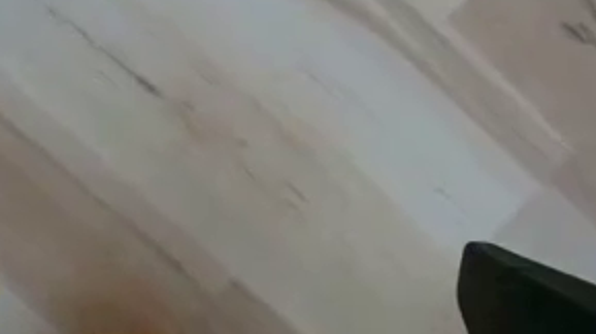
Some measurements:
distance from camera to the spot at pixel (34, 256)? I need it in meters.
0.176 meters
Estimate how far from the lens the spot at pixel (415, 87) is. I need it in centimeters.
19.1 centimeters
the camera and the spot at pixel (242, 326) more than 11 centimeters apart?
yep
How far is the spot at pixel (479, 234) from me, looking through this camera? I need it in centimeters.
20.4 centimeters
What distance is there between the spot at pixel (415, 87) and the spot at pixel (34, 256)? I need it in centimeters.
11.5 centimeters
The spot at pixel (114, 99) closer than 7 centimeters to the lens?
nope
